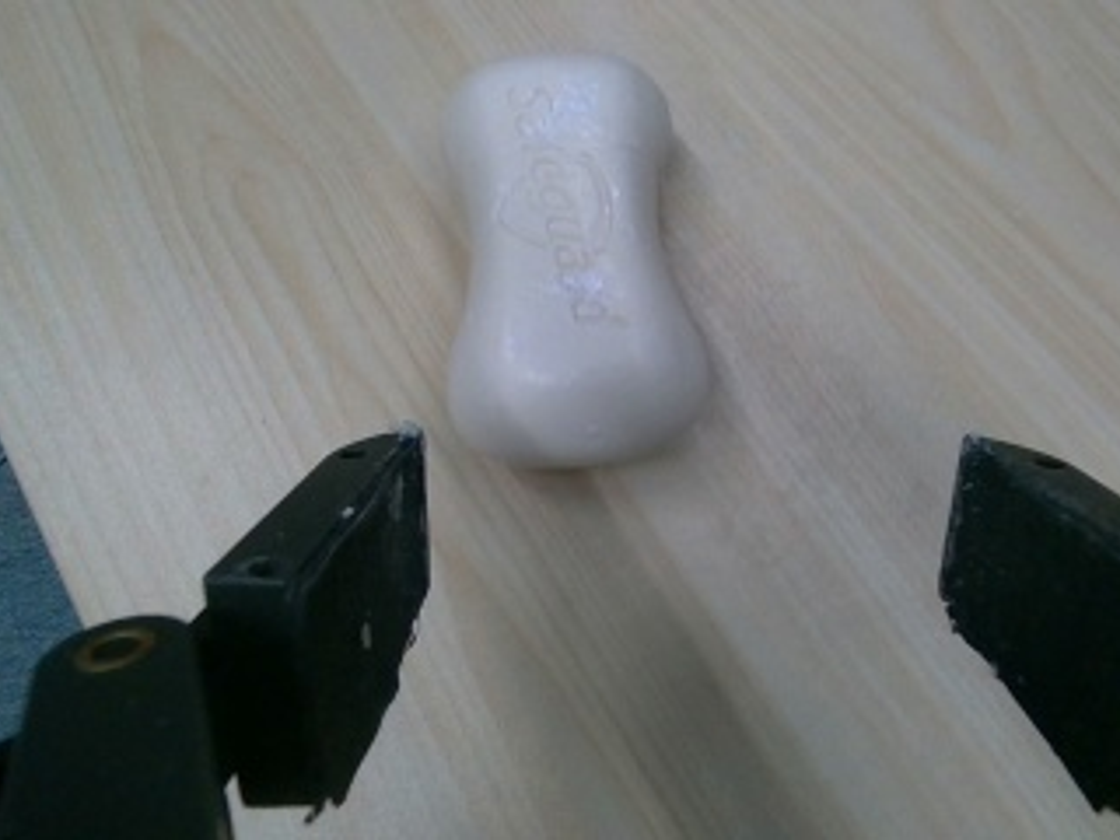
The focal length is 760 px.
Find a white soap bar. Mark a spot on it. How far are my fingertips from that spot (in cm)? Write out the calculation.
Where the fingertips would meet: at (671, 463), depth: about 11.2 cm
White soap bar: at (579, 379), depth: about 14.1 cm
Forward = object depth - fingertip depth = 14.1 - 11.2 = 2.9 cm
Right of the fingertips: about -1.5 cm
Down from the fingertips: about -1.4 cm
Total distance = sqrt(forward^2 + right^2 + down^2) = sqrt(2.9^2 + (-1.5)^2 + (-1.4)^2) = 3.6 cm
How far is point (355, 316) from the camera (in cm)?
17.5
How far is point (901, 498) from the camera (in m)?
0.166
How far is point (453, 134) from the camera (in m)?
0.161
